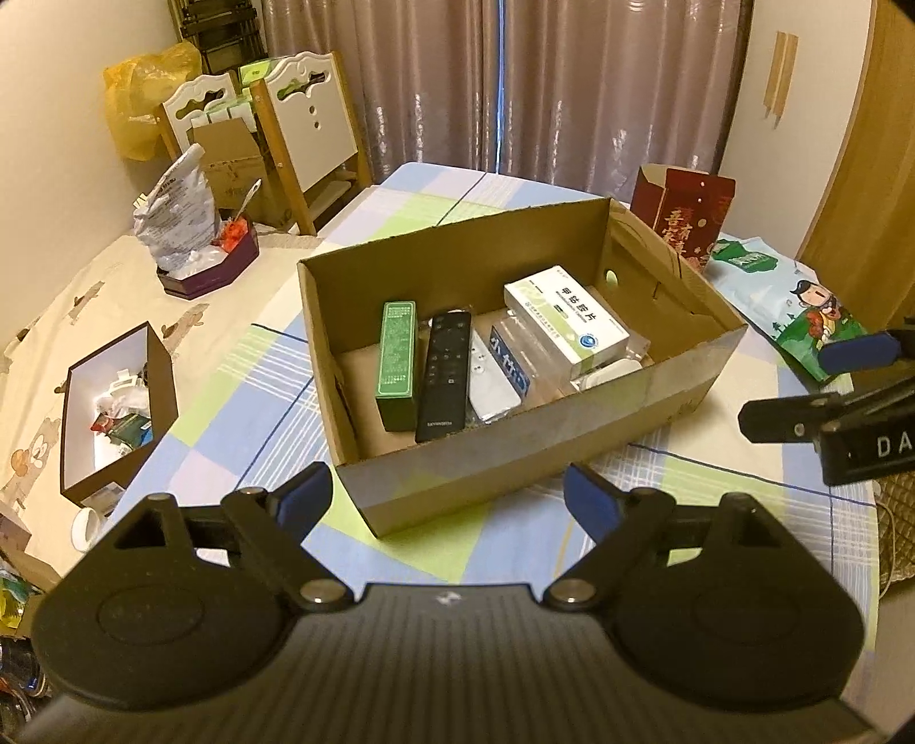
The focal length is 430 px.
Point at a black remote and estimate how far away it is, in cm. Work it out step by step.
Location: (445, 375)
Edges: (421, 375), (468, 378)
Apparent size = sqrt((468 - 421)^2 + (378 - 375)^2) = 47 px
True size: about 4.2 cm
Depth = focal length * true size / apparent size = 430 * 4.2 / 47 = 38.4 cm
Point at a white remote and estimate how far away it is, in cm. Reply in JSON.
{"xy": [489, 384], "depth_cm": 37.8}
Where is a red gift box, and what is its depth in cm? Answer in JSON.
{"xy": [684, 212], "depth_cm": 41.6}
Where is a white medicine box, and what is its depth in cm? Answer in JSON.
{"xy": [567, 321], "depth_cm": 39.9}
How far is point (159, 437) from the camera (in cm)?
57.7
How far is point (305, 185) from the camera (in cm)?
110.5
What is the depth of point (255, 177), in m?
1.046
